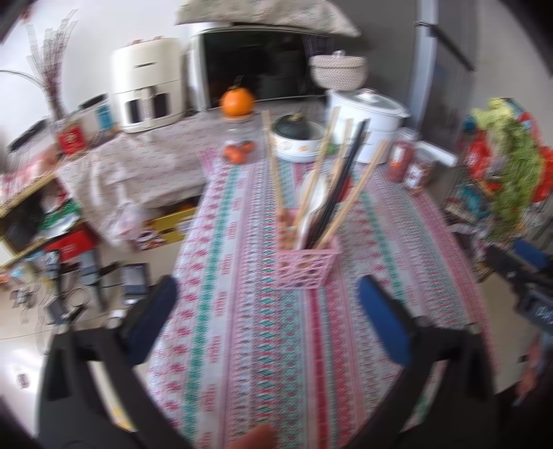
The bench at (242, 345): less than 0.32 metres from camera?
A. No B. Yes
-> B.
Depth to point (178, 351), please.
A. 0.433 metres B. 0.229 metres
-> B.
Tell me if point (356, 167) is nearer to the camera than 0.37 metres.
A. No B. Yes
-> A.
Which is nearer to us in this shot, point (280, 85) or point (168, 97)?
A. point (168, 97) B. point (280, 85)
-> A.
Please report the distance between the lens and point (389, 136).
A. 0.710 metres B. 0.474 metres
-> B.
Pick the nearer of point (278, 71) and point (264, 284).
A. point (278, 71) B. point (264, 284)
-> B.
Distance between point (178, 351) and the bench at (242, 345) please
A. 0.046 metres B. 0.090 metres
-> B.
